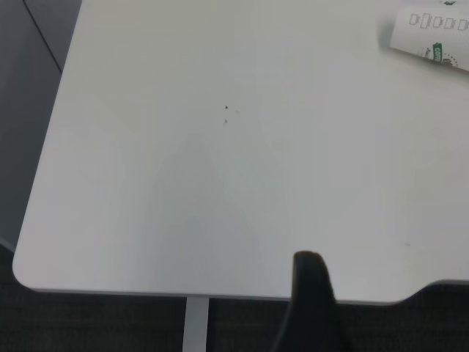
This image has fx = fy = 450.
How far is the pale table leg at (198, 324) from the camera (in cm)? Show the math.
True size: about 5.8 cm
Edges: (185, 324), (206, 325)
Size in pixels = sqrt((206 - 185)^2 + (325 - 324)^2) = 21 px
Distance from the camera = focal length * true size / size in pixels = 450 * 5.8 / 21 = 124.3 cm
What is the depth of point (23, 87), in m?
0.94
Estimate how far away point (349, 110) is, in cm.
56.4
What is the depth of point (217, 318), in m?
1.21
